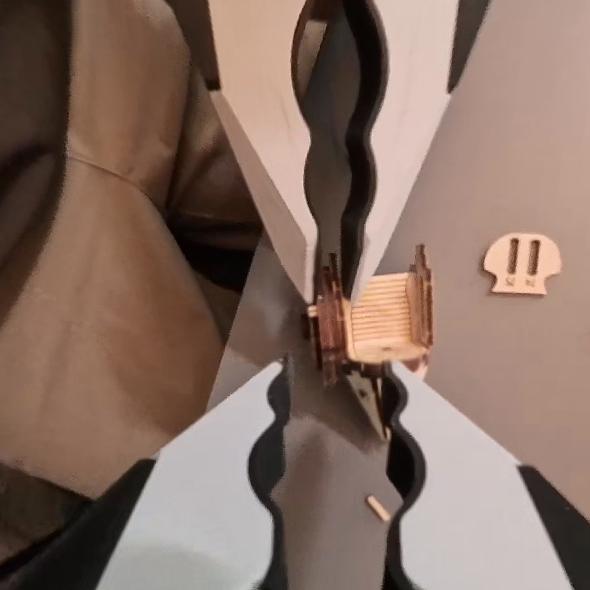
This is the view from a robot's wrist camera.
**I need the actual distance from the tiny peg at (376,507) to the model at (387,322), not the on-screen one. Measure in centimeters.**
I'd say 8.1 cm.

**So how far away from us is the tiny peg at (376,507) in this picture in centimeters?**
About 19.0 cm from the camera.

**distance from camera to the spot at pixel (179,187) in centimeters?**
It's about 37.5 cm away.

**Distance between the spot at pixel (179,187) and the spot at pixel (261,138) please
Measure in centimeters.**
Just about 24.6 cm.

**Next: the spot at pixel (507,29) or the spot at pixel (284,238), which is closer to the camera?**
Closer: the spot at pixel (284,238)

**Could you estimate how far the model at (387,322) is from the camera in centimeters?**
17.3 cm, roughly.

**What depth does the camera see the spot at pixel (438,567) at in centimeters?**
6.3 cm.

